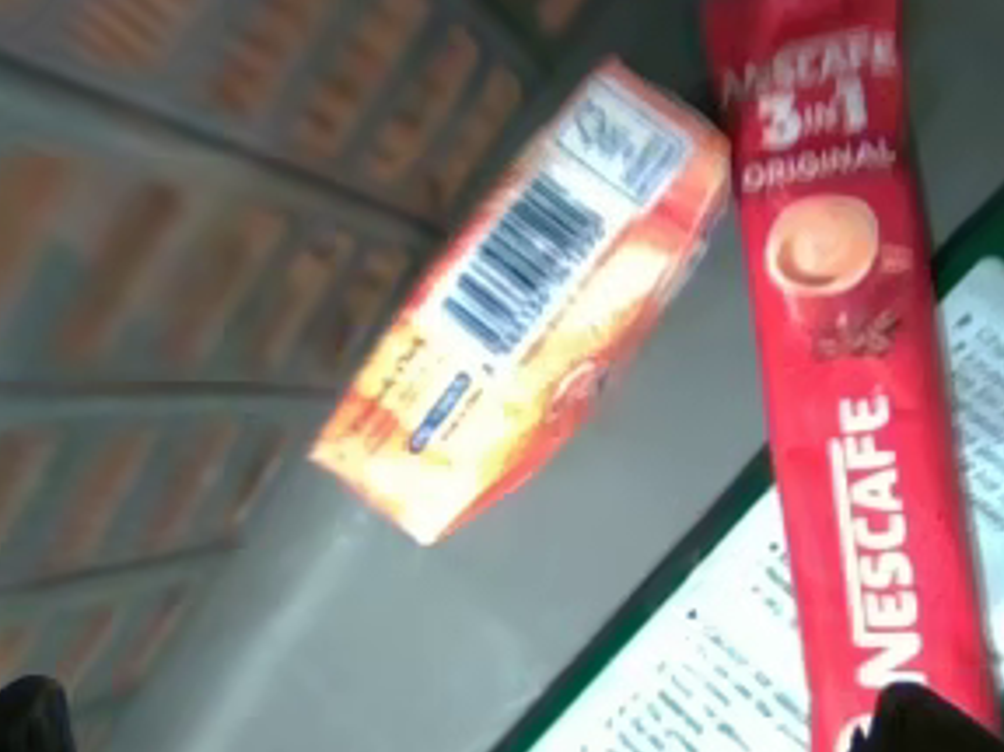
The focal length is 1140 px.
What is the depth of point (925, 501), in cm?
18.2
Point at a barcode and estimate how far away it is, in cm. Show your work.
Location: (543, 236)
Edge pixels: (471, 335), (575, 199)
Apparent size = √((575 − 471)² + (335 − 199)²) = 171 px
True size ≈ 2.5 cm
Distance = focal length × true size ÷ apparent size = 1140 × 2.5 ÷ 171 = 16.7 cm
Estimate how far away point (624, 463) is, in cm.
21.2
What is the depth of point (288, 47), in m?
0.135
